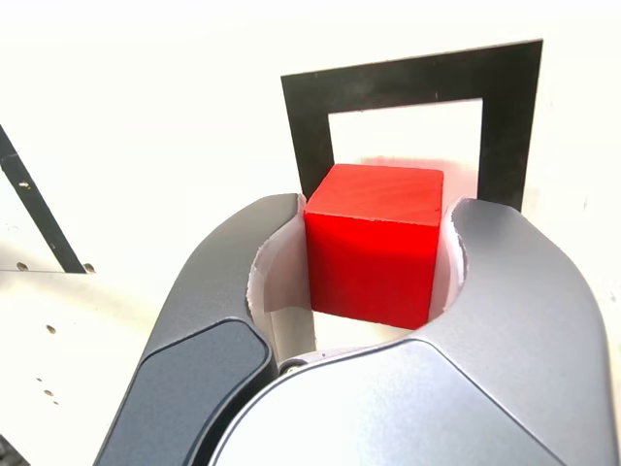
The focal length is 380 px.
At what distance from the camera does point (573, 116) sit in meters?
0.14

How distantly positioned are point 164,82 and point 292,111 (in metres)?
0.06

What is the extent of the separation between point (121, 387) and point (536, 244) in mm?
362

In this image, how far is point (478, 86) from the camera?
0.14m

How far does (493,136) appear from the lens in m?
0.15

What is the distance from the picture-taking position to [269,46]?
0.15 meters

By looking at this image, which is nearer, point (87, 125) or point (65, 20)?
point (65, 20)

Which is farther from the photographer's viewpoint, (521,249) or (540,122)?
(540,122)

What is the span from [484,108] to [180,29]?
129 mm

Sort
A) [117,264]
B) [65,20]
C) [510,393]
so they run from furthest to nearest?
[117,264]
[65,20]
[510,393]

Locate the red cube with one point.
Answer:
(374, 244)

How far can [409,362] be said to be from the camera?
0.194ft

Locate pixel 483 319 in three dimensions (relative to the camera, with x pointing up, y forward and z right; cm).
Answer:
(-1.5, 6.5, 3.0)

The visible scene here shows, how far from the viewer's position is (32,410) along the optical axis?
0.42m

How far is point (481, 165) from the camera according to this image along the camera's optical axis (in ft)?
0.52

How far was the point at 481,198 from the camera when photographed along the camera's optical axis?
164 mm

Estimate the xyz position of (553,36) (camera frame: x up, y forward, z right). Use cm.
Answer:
(6.8, 12.9, 8.4)

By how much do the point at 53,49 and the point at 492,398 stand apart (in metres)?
0.22
